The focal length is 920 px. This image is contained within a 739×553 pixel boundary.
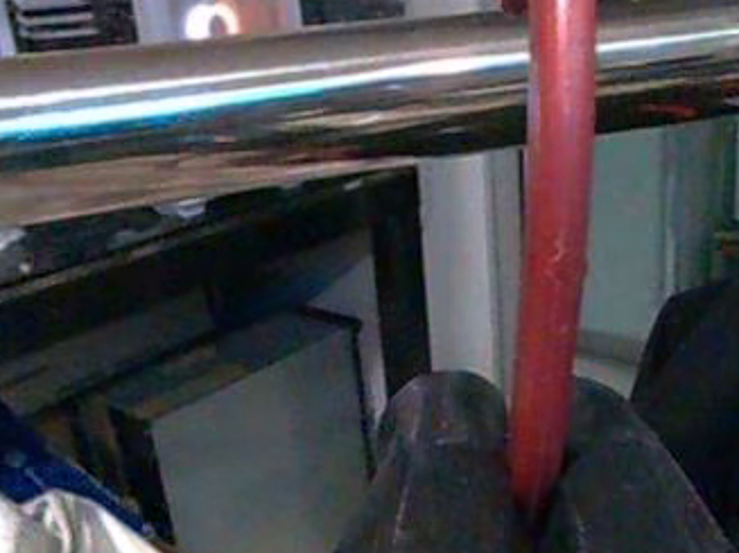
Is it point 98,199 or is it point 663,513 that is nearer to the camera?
point 663,513

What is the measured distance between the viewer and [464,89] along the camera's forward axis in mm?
131

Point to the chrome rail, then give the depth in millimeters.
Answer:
[161, 109], 123 millimeters

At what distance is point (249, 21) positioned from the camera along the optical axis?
0.968 m

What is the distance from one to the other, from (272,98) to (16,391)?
40.73 inches

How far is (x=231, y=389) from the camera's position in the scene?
113.9cm

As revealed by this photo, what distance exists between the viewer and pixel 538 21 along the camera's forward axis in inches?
2.79

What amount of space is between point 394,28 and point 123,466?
107.1 cm

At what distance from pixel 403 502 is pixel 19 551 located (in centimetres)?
23.9

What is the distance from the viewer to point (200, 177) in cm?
13.0

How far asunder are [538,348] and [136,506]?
1127 millimetres

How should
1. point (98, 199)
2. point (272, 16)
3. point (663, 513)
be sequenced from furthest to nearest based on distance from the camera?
point (272, 16)
point (98, 199)
point (663, 513)

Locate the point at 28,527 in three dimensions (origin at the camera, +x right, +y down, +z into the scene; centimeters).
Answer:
(-10.4, 7.7, 28.5)

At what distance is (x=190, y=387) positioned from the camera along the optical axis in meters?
1.142

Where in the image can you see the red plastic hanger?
(550,190)

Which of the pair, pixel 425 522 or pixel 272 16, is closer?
pixel 425 522

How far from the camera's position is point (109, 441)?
3.701ft

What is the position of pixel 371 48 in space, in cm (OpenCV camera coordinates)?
(0.0, -3.2, 12.9)

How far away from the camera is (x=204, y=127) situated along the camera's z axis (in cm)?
12.4
